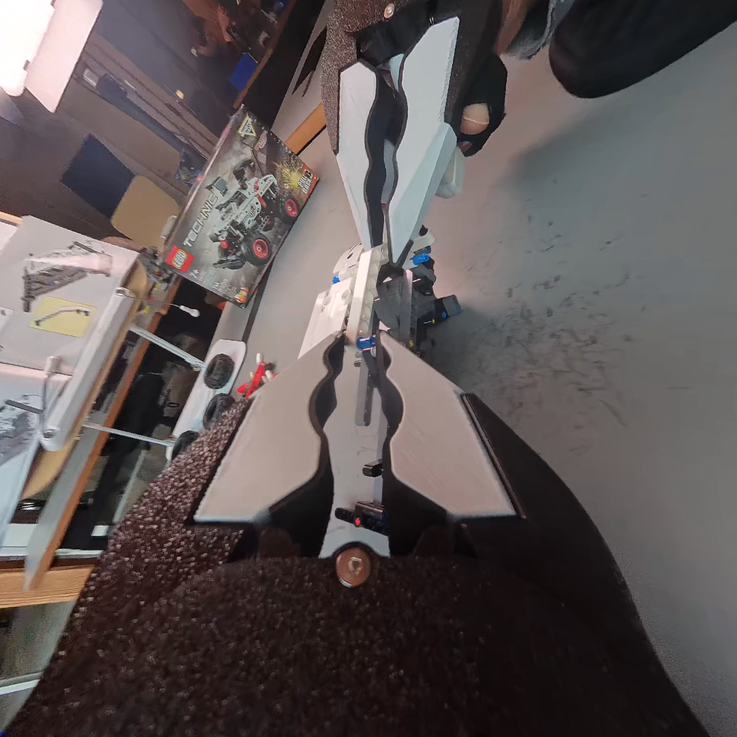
closer to camera (the spot at pixel [693, 87] vs the spot at pixel [397, 352]) ... the spot at pixel [397, 352]
depth at the spot at pixel [394, 284] ... 17.3 cm
distance from the spot at pixel [98, 378] to the spot at pixel [236, 14] ... 346.5 cm
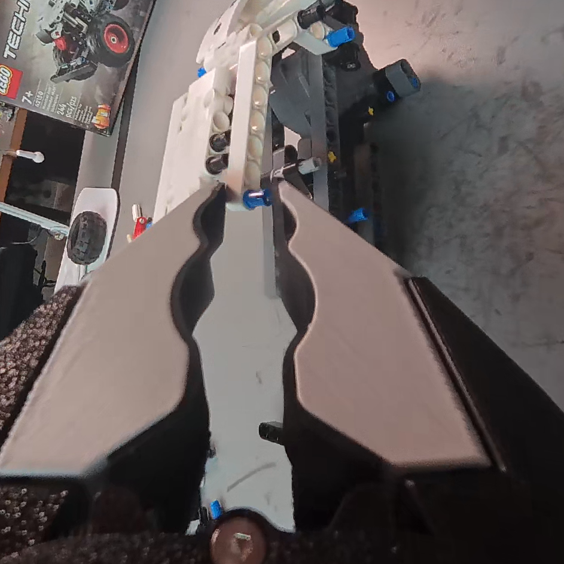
closer to camera (the spot at pixel [201, 199] vs the spot at pixel [57, 493]) ... the spot at pixel [57, 493]
depth at the spot at pixel [279, 164] ... 17.8 cm
distance from the spot at pixel [279, 164] to the spot at pixel [235, 362] ... 13.8 cm
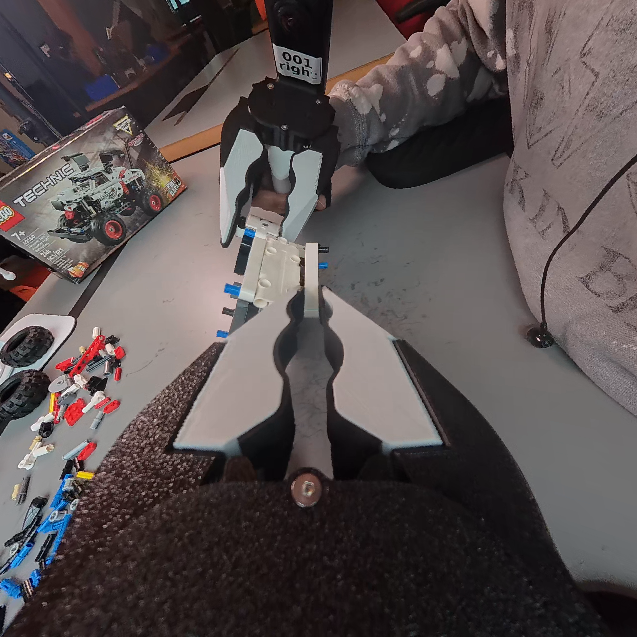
closer to camera (the spot at pixel [180, 321] vs the spot at pixel [620, 523]) ... the spot at pixel [620, 523]
depth at the spot at pixel [233, 29] ... 285.4 cm
distance from the spot at pixel [233, 29] to the spot at pixel [120, 69] ... 132.1 cm
